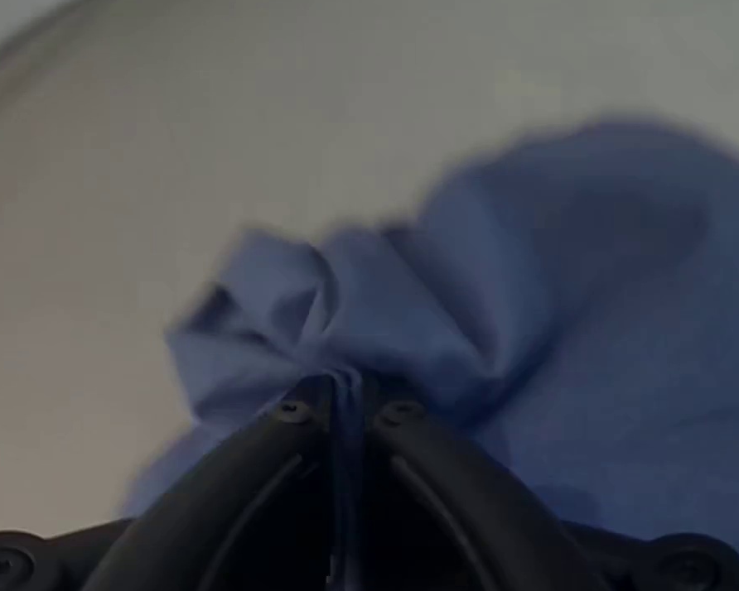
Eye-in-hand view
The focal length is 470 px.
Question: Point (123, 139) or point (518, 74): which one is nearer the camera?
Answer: point (518, 74)

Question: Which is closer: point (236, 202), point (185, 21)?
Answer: point (236, 202)

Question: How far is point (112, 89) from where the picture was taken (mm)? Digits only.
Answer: 426

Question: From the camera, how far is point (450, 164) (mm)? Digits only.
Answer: 261

